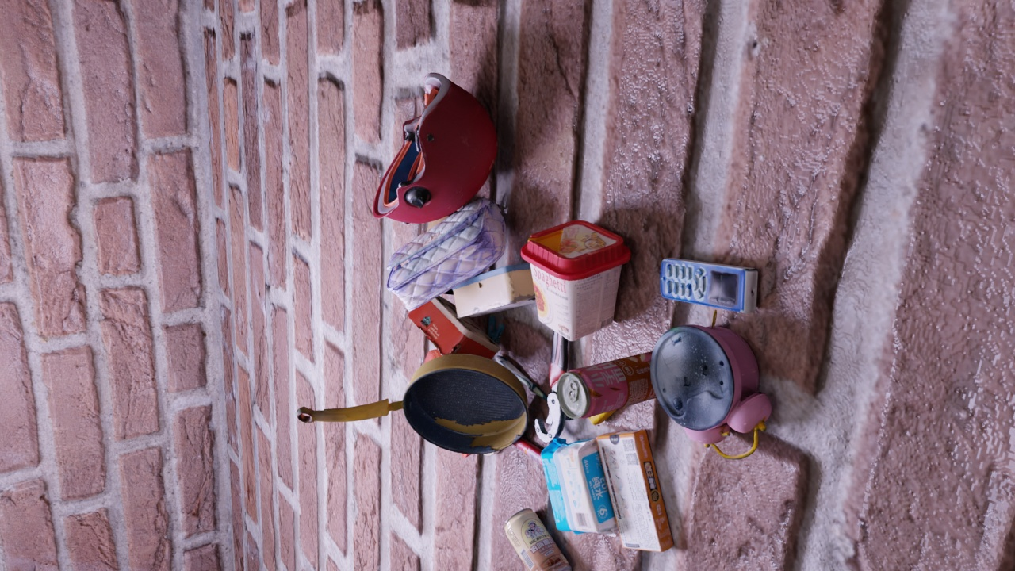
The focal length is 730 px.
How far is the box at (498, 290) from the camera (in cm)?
109.9
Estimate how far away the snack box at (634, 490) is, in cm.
95.9
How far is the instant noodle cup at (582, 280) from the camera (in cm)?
94.8
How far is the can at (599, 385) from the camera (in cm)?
86.9
